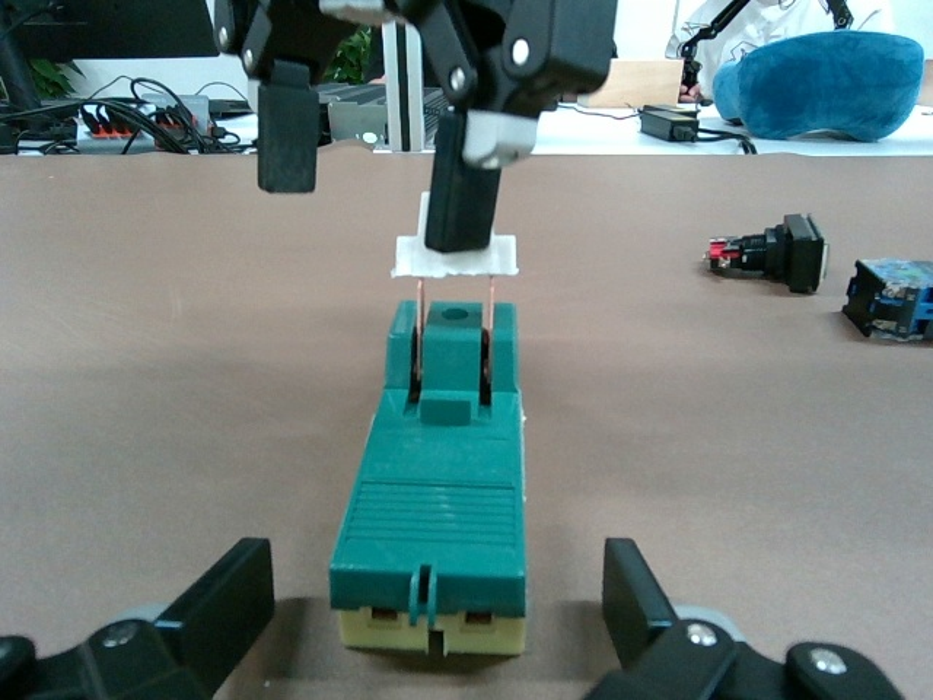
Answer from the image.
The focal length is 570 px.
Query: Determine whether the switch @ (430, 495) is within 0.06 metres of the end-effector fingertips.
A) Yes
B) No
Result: A
